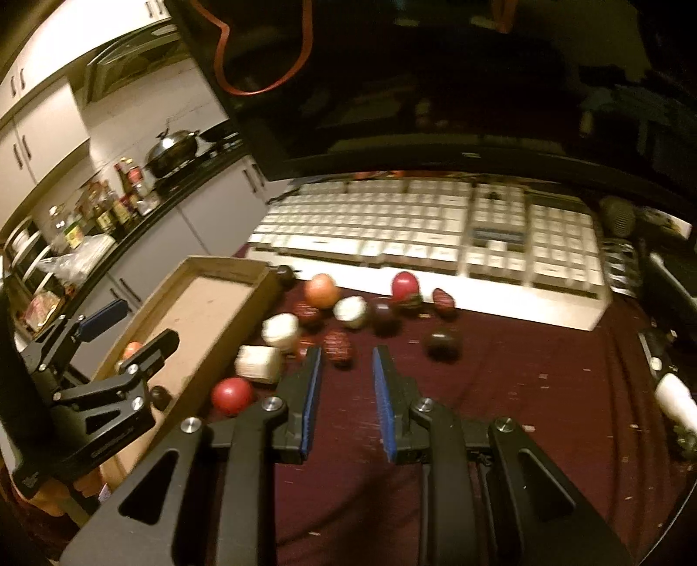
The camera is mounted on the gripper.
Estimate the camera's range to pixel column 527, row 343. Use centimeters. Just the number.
17.3
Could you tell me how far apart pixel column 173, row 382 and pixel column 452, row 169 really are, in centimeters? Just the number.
41.7
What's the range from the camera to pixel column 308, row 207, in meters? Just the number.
0.353
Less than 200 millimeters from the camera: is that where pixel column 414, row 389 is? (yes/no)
Yes
